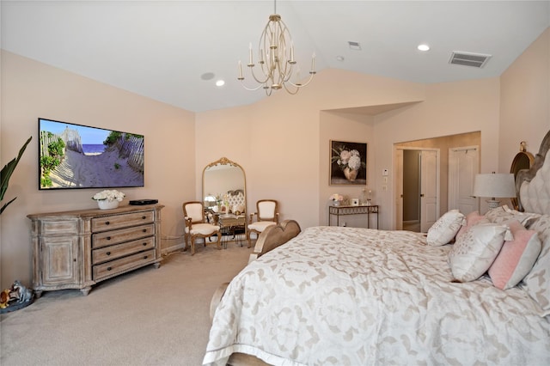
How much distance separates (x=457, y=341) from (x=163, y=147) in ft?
15.9

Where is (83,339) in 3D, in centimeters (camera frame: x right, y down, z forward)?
(-159, 131, 230)

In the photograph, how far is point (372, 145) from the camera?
5883mm

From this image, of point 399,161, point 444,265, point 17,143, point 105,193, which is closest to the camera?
point 444,265

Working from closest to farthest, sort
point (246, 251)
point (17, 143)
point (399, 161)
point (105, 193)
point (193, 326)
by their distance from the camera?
1. point (193, 326)
2. point (17, 143)
3. point (105, 193)
4. point (246, 251)
5. point (399, 161)

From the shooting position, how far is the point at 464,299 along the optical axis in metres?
1.54

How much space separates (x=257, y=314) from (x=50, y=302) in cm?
263

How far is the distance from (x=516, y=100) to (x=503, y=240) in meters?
2.47

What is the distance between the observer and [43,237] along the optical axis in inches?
120

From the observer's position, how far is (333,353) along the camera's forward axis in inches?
63.9

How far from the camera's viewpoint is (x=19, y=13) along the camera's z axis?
272 cm

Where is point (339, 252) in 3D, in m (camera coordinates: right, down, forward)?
(0.54, 0.58, 2.30)

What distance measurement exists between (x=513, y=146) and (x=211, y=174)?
15.9 ft

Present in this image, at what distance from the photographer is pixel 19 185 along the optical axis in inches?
121

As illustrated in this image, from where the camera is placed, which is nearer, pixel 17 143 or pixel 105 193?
pixel 17 143

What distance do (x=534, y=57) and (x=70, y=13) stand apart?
4.80 m

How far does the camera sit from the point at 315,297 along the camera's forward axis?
5.58ft

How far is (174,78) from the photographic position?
4.42 m

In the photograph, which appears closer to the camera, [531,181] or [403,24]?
[531,181]

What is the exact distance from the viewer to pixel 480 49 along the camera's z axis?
323 centimetres

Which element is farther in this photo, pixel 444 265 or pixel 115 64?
pixel 115 64

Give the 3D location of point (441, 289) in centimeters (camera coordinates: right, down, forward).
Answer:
(97, 62, 162)

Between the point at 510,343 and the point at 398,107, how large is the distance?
181 inches
